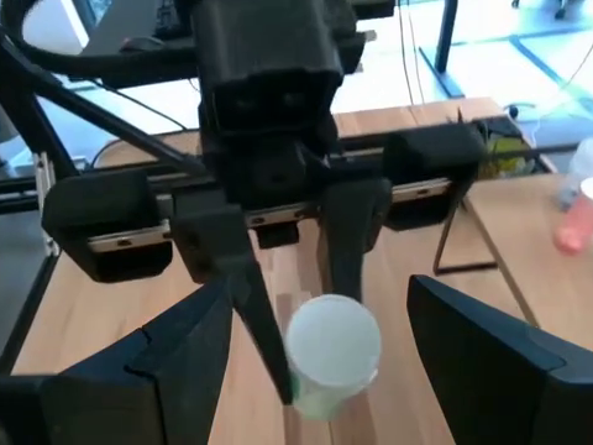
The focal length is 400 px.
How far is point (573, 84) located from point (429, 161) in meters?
2.797

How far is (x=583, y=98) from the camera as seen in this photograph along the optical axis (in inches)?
88.95

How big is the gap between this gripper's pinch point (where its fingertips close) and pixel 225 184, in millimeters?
76

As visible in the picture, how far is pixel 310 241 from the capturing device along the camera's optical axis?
1.846 feet

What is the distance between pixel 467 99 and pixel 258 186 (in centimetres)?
73.4

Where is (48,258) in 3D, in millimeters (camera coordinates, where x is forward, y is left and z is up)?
(576, 362, -53)

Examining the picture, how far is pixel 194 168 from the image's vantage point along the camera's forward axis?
2.019ft

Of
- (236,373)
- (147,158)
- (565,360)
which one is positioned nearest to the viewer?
(565,360)

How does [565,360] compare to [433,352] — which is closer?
[565,360]

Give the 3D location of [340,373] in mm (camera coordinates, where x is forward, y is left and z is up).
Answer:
(107, -12, -41)

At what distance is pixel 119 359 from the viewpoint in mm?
62

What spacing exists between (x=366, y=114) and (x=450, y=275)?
38.0cm

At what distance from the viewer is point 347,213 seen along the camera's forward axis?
16.3 cm

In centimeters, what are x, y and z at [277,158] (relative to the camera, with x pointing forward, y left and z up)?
(17.0, 0.8, 2.7)

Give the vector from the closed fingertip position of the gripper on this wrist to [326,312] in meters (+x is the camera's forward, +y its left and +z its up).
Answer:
(0.007, 0.000, -0.007)

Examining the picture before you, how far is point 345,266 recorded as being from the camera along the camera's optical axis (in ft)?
0.527

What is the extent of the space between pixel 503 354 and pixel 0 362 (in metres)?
0.567

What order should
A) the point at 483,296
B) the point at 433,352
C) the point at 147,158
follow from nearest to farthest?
the point at 433,352 → the point at 483,296 → the point at 147,158

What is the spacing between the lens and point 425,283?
0.099 m

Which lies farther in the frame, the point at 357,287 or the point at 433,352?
the point at 357,287

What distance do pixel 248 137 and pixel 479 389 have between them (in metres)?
0.127

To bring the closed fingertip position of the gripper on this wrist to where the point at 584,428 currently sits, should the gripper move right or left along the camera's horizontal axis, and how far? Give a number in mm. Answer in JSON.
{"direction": "right", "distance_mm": 29}

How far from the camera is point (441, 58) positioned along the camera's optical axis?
99.40 inches

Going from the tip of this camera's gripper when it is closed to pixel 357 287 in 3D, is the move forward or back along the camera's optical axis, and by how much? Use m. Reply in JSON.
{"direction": "forward", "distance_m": 0.052}

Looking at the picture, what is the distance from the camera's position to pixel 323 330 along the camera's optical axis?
11.3cm

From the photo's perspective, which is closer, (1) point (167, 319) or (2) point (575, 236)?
(1) point (167, 319)

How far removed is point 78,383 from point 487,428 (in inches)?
2.70
